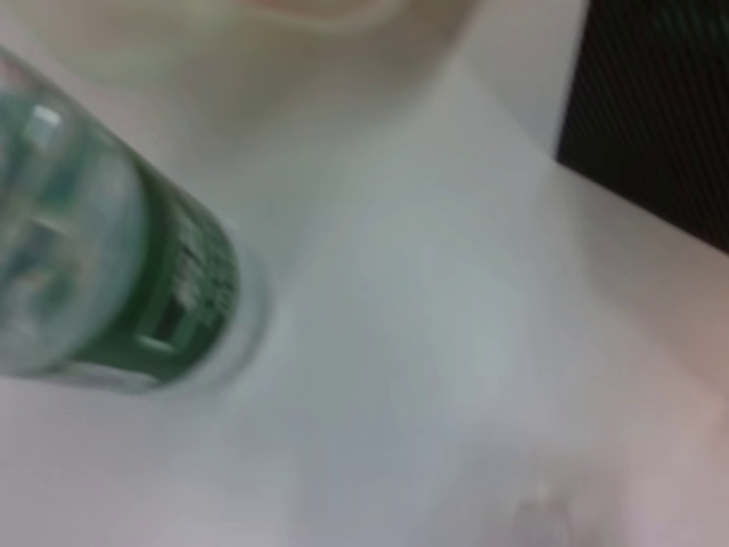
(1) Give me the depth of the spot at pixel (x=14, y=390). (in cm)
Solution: About 22.8 cm
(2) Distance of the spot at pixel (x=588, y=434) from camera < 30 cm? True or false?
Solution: True
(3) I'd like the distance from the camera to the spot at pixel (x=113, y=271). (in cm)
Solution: About 13.6 cm
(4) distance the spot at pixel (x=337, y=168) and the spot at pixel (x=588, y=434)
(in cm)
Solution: About 11.1 cm
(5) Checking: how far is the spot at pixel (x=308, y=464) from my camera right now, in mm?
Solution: About 205 mm
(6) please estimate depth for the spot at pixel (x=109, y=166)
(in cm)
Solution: About 13.6 cm
